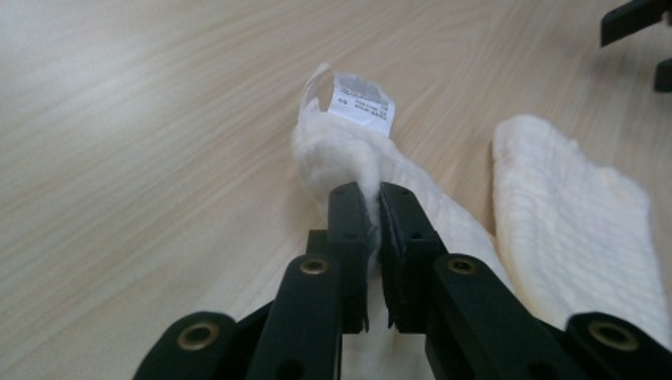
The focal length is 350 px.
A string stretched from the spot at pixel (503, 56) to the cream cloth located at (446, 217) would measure 18.6 centimeters.
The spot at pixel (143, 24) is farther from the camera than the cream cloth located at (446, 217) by 7.2 centimeters.
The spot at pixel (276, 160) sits 18.1 centimeters from the camera.
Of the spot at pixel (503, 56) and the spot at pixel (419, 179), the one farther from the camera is the spot at pixel (503, 56).
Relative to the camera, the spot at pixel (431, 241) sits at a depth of 7.6 centimeters.
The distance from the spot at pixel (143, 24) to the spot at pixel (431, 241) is 24.5 centimeters.
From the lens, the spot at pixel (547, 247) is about 16.0 centimeters away.
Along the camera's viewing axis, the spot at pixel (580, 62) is 28.5 centimeters out.
